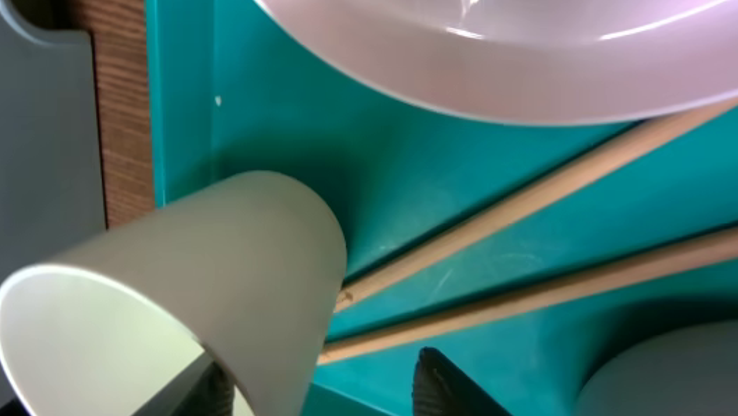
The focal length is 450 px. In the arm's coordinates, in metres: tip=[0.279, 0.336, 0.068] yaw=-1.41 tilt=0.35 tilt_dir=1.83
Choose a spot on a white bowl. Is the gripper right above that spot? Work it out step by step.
White bowl: pixel (535, 39)
Where the gripper would land: (392, 220)
Offset right in the image ≈ 0.033 m
Offset up in the image ≈ 0.060 m
Image right, in the arm's axes = (cos(yaw), sin(yaw)) = (cos(-1.41), sin(-1.41)) = (0.160, -0.987)
Image up, in the arm's axes = (-sin(yaw), cos(yaw)) = (0.987, 0.160)
Move = offset right × image right + offset up × image up = 0.033 × (0.160, -0.987) + 0.060 × (0.987, 0.160) = (0.065, -0.023) m
Goal = tip + move = (0.279, 0.336) + (0.065, -0.023) = (0.344, 0.313) m
Length of the move = √(0.065² + (-0.023)²) = 0.069 m
Lined up (within 0.02 m)? 0.069 ≥ 0.02, so no
